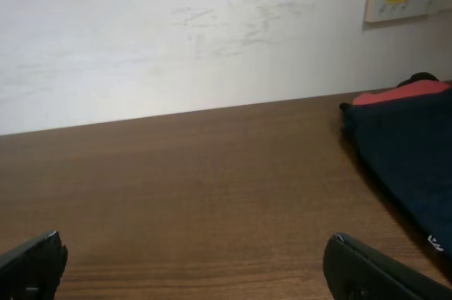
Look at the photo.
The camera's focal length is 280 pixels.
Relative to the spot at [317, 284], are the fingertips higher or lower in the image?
higher
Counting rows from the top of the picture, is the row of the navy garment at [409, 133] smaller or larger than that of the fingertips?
smaller
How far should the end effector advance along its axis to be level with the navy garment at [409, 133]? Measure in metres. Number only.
0.286
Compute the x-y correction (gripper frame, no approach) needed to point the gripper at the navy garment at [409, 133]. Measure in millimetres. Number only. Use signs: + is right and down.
[296, 77]
